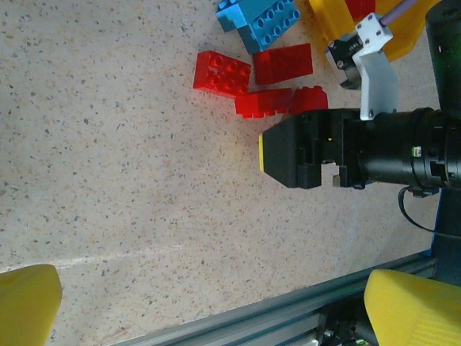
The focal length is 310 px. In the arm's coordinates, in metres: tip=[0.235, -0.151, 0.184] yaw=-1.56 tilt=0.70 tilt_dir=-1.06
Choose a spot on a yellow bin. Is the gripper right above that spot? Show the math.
Yellow bin: at (335, 20)
Where the gripper would land: (76, 186)
Offset right in the picture ≈ 0.255 m
Offset up in the picture ≈ 0.152 m
Picture right, in the arm's axes = (cos(yaw), sin(yaw)) = (cos(-1.56), sin(-1.56)) = (0.011, -1.000)
Picture up, in the arm's axes = (-sin(yaw), cos(yaw)) = (1.000, 0.011)
Move = offset right * picture right + offset up * picture up = 0.255 * (0.011, -1.000) + 0.152 * (1.000, 0.011) = (0.155, -0.253) m
New position = tip + move = (0.235, -0.151) + (0.155, -0.253) = (0.390, -0.404) m
Length of the move = sqrt(0.155^2 + (-0.253)^2) = 0.297 m
Lined up (within 0.02 m)? 0.297 >= 0.02, so no
